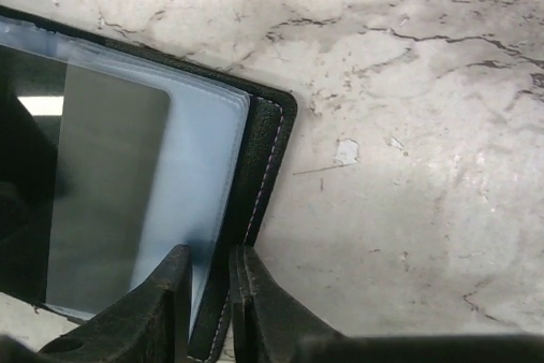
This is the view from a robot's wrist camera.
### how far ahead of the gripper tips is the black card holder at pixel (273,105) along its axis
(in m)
0.024 m or so.

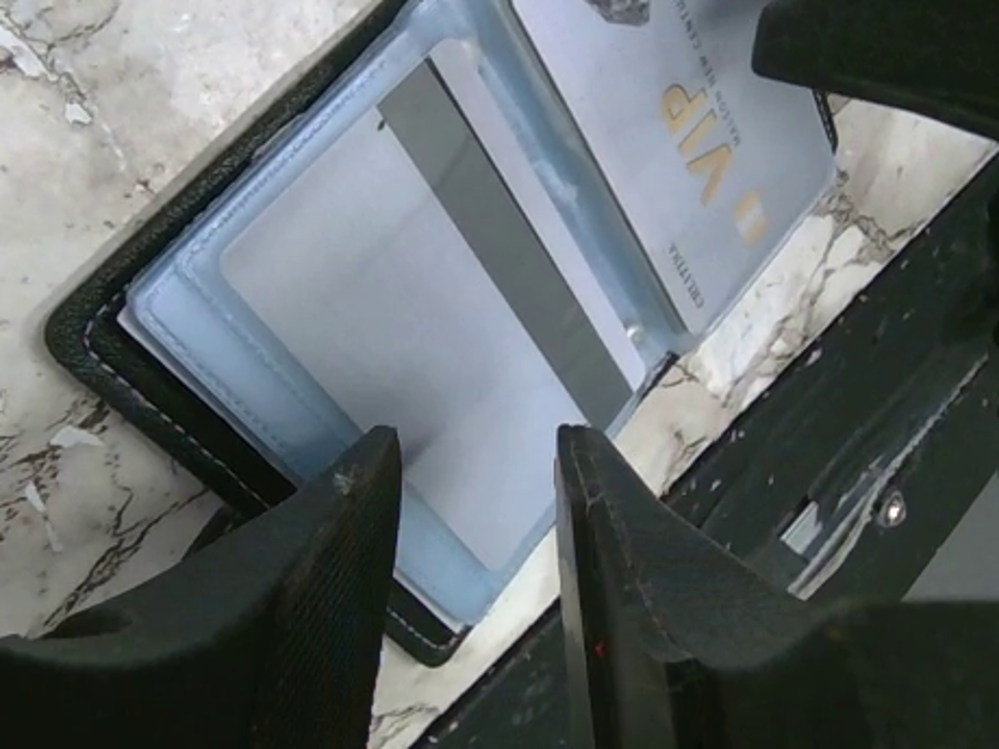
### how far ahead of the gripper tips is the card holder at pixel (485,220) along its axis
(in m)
0.038 m or so.

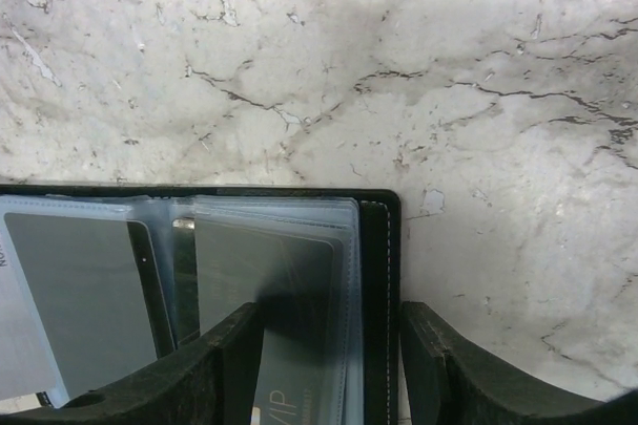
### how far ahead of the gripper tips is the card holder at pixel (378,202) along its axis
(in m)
0.019 m or so.

